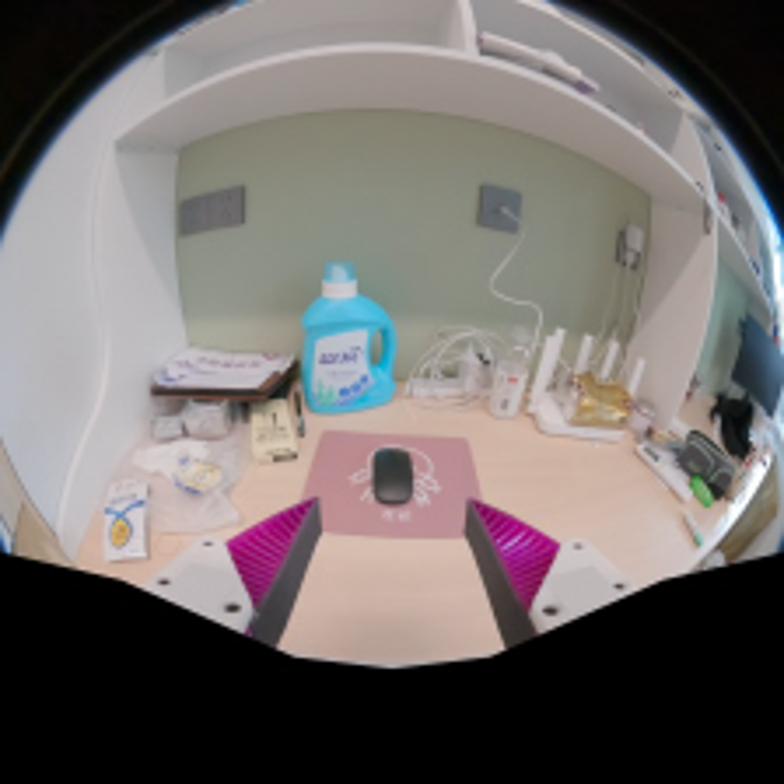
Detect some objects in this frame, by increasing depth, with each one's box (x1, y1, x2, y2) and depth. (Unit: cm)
- clear plastic bag: [116, 427, 248, 536]; 33.4 cm
- black computer mouse: [371, 448, 413, 504]; 44.5 cm
- pink mouse pad: [304, 430, 480, 539]; 46.3 cm
- beige box: [252, 399, 298, 462]; 46.6 cm
- brown clipboard: [150, 360, 298, 402]; 53.9 cm
- clear plastic bottle: [490, 343, 528, 420]; 53.9 cm
- blue detergent bottle: [301, 262, 396, 413]; 54.4 cm
- white power strip: [406, 378, 466, 399]; 64.4 cm

